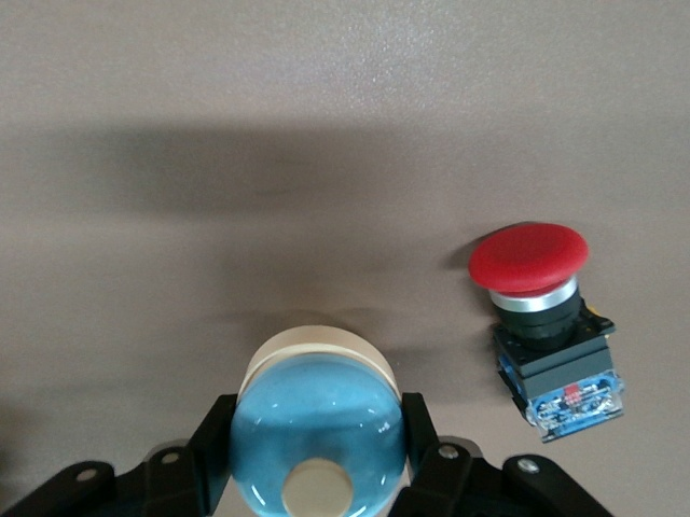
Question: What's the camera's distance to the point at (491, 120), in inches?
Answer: Looks like 5.6 in.

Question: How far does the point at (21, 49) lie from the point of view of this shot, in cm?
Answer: The camera is 13.0 cm from the point at (21, 49).

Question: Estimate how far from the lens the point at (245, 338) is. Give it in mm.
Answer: That's 167 mm.

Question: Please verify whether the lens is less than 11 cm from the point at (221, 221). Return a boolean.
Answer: false

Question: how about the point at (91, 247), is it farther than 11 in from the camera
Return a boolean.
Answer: false

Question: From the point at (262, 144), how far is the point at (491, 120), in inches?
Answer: About 3.1 in.

